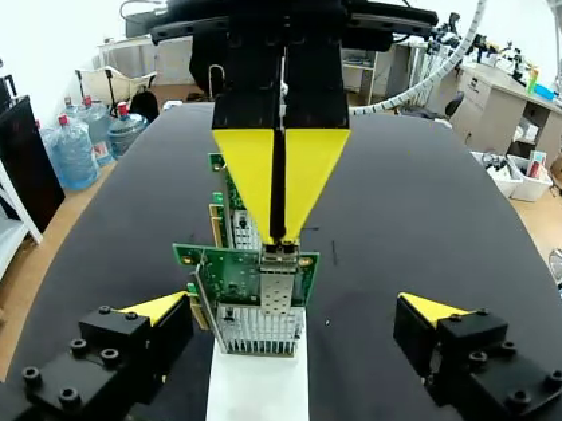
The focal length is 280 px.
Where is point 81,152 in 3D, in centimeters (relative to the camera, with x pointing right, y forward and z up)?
(-123.1, 138.9, 33.5)

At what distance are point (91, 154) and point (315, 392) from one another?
6.133ft

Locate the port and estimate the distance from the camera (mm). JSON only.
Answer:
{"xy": [276, 284], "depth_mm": 123}

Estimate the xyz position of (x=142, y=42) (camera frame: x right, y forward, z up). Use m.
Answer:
(-1.212, 1.900, 1.420)

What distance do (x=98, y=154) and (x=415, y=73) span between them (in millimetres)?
2676

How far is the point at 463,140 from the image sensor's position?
164.2cm

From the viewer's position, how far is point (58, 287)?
245 millimetres

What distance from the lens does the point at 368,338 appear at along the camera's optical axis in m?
0.236

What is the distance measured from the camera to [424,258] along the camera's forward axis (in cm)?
30.5

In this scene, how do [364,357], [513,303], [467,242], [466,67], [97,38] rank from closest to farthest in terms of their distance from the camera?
[364,357]
[513,303]
[467,242]
[466,67]
[97,38]

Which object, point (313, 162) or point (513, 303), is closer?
point (313, 162)

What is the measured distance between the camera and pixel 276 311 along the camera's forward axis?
137mm

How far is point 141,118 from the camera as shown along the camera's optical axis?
4.613 feet

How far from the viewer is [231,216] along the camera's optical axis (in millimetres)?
206

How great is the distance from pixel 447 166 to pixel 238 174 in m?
0.478

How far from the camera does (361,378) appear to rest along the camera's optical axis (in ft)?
0.676

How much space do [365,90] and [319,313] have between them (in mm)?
2749

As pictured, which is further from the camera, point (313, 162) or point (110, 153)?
point (110, 153)
